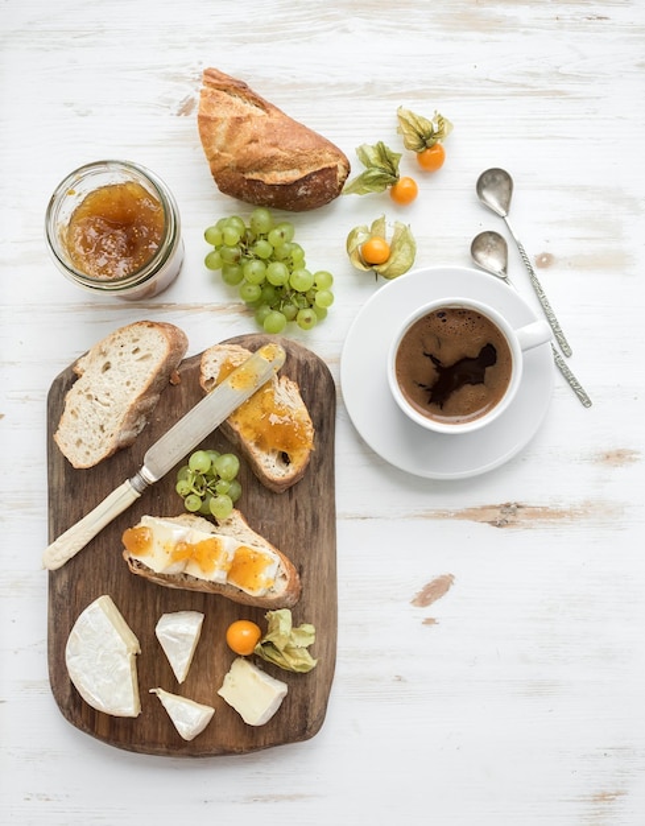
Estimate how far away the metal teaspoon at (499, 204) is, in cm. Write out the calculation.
Edge pixels: (500, 168), (566, 358)
Physical size across the view ≈ 14.5 cm
Apparent size = sqrt((566 - 500)^2 + (358 - 168)^2) = 201 px
Focal length ≈ 940 px
Distance from the camera = focal length * physical size / apparent size = 940 * 14.5 / 201 = 67.8 cm
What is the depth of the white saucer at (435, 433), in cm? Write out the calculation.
Edge pixels: (340, 375), (555, 375)
Physical size across the view ≈ 14.9 cm
Apparent size = 555 - 340 = 215 px
Distance from the camera = focal length * physical size / apparent size = 940 * 14.9 / 215 = 65.1 cm
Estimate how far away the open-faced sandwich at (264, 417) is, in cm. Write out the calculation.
Edge pixels: (207, 349), (301, 478)
Physical size across the view ≈ 10.8 cm
Apparent size = sqrt((301 - 207)^2 + (478 - 349)^2) = 160 px
Distance from the camera = focal length * physical size / apparent size = 940 * 10.8 / 160 = 63.5 cm
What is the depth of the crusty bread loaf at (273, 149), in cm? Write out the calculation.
Edge pixels: (199, 92), (342, 190)
Physical size across the view ≈ 12.0 cm
Apparent size = sqrt((342 - 199)^2 + (190 - 92)^2) = 173 px
Distance from the camera = focal length * physical size / apparent size = 940 * 12.0 / 173 = 65.2 cm
